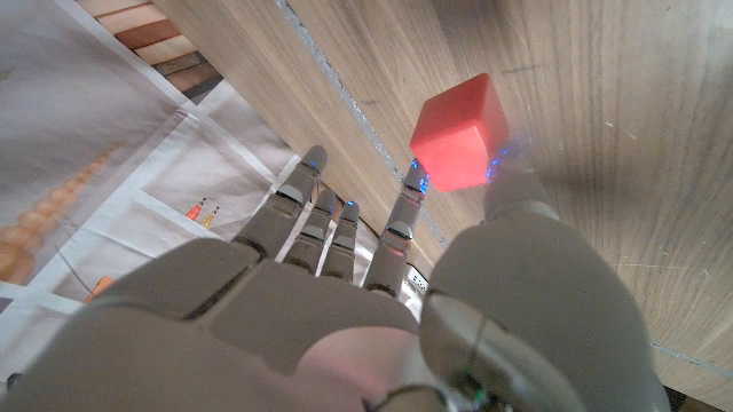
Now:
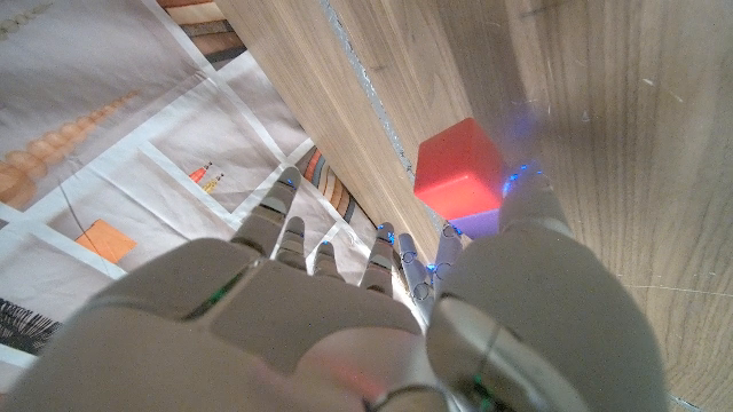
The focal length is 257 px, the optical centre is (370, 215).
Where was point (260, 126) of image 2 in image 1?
[247, 152]
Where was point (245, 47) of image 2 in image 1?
[221, 76]
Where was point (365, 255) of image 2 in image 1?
[366, 257]
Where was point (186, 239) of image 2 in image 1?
hidden
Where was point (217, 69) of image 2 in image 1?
[196, 103]
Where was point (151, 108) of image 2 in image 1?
[137, 156]
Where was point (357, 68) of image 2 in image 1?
[348, 101]
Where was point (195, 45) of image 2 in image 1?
[171, 83]
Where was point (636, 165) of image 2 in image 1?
[603, 180]
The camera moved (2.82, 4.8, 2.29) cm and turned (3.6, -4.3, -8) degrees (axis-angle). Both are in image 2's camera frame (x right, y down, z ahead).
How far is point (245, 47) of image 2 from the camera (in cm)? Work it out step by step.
In image 1: (221, 76)
Lens distortion: small, but non-square pixels can throw off triangulation
Estimated depth ≈ 44.8 cm
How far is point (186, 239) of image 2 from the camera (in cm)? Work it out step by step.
In image 1: hidden, so can't triangulate
Estimated depth ≈ 43.7 cm
